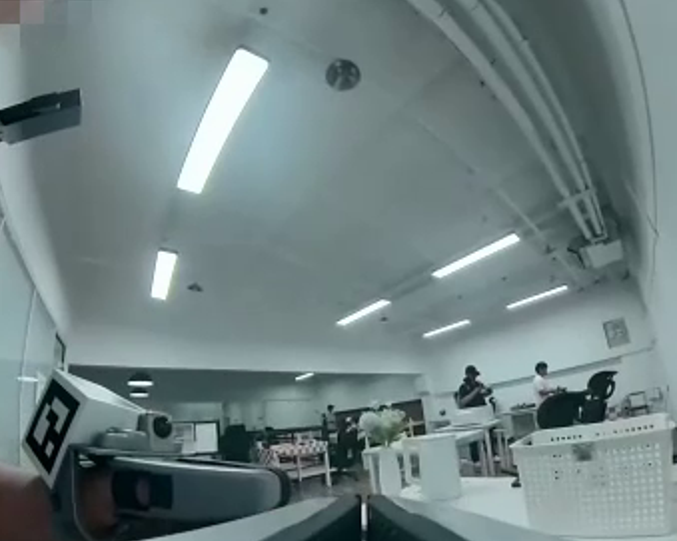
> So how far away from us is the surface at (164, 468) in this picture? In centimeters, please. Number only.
13.2
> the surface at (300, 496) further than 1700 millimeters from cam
yes
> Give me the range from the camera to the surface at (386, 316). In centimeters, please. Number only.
646.4
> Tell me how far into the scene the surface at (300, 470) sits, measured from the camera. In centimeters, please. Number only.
460.1
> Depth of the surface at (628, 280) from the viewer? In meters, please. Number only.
4.373
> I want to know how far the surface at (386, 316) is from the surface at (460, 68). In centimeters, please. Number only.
491.8
